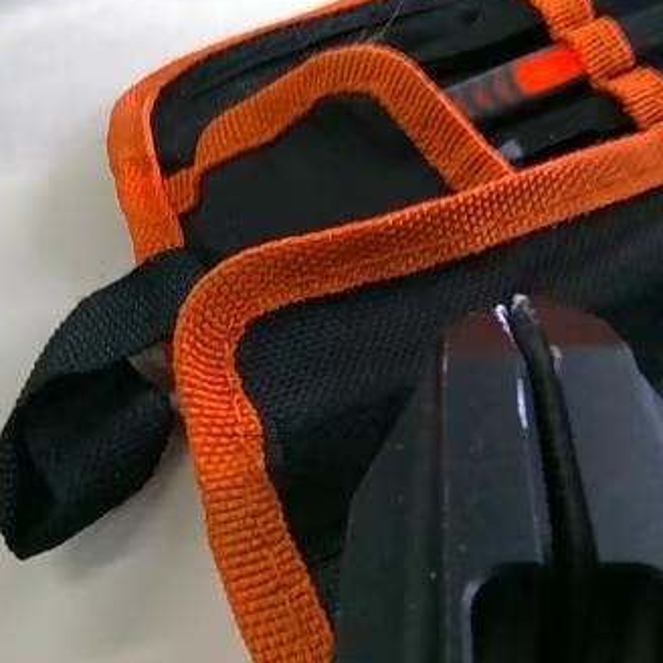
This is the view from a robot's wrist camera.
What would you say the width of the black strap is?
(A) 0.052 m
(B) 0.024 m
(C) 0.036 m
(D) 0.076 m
B
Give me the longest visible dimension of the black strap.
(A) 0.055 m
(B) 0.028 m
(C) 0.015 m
A
